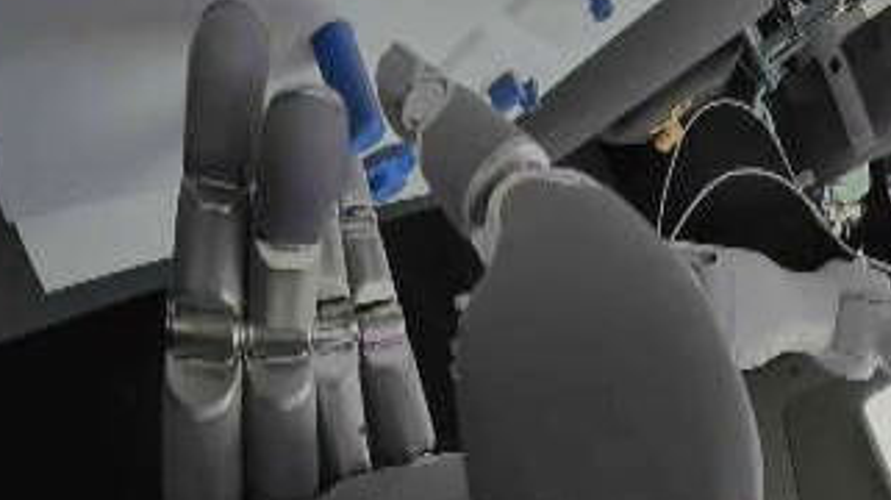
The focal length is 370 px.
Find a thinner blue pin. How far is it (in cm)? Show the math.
Position in the image: (337, 51)
Opposite edges: (327, 26), (373, 142)
Apparent size = √((373 - 327)² + (142 - 26)²) = 125 px
Physical size ≈ 3.9 cm
Distance = focal length × physical size / apparent size = 370 × 3.9 / 125 = 11.5 cm
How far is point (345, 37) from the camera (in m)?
0.12
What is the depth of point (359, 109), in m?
0.12
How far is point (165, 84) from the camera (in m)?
0.11
